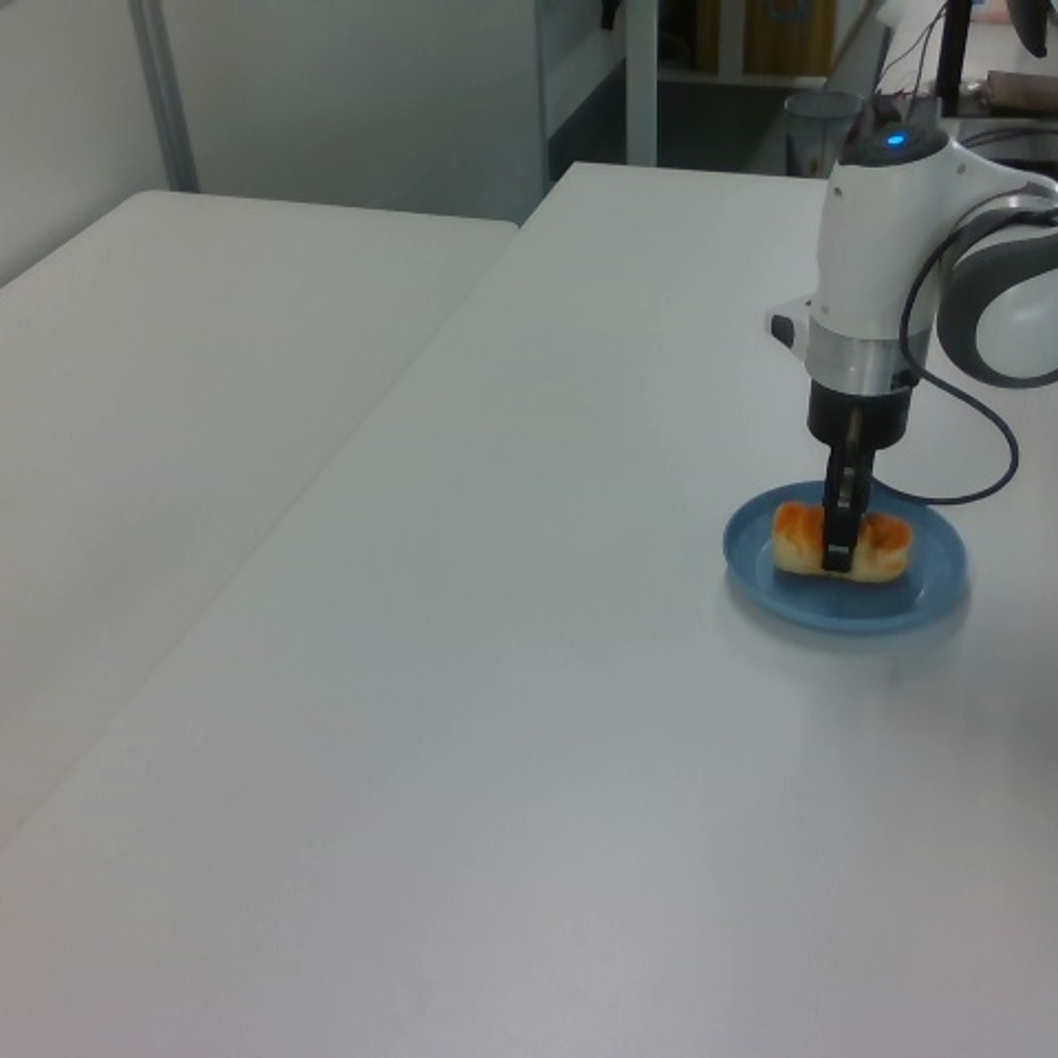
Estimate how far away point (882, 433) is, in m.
1.006
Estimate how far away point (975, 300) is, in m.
0.842
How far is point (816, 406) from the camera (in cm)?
102.0
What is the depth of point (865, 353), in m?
0.959
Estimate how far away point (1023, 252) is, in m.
0.826
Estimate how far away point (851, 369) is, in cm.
97.0
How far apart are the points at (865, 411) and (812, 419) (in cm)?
4.8
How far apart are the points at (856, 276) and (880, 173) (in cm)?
7.3
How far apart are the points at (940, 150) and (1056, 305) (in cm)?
13.8
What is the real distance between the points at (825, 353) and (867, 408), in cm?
5.4
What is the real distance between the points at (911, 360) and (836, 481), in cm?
11.3
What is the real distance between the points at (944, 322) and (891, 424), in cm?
14.8
